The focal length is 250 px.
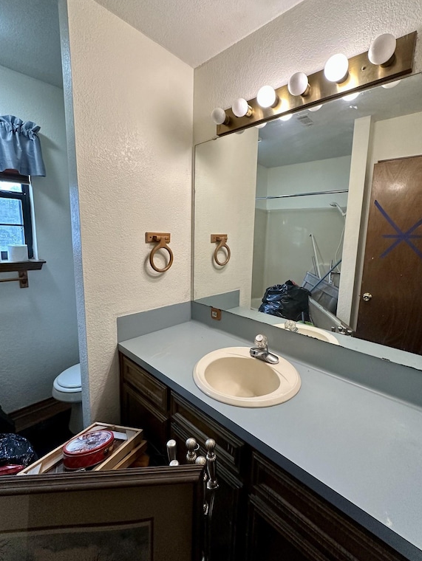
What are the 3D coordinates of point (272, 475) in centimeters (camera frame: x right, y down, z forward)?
(18, 55, 74)

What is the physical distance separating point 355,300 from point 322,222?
0.38 metres

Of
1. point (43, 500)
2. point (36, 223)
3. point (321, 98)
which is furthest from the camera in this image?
point (36, 223)

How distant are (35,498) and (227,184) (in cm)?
153

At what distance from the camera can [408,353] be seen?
93cm

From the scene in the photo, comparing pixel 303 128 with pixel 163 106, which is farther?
pixel 163 106

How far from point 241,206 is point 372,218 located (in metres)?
0.73

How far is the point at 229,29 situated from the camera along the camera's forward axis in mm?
1176

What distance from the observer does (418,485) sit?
605mm

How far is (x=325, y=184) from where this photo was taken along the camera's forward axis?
1.11 m

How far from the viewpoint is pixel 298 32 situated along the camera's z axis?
1.04 metres

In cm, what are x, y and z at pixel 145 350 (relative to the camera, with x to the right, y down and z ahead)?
(-32, 35, 128)

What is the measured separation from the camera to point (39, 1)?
107 cm

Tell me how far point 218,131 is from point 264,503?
1.62 m

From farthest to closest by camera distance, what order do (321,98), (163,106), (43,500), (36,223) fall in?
(36,223) → (163,106) → (321,98) → (43,500)

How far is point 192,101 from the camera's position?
1506 millimetres

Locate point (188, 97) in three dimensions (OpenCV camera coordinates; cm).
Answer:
(-13, -110, 148)

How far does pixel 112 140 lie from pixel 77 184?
0.92ft

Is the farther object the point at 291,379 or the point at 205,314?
the point at 205,314

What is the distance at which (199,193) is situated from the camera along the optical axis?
5.20 feet

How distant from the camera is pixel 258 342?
118 cm

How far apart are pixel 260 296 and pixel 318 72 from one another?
1.05m

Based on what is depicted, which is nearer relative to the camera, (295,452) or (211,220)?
(295,452)
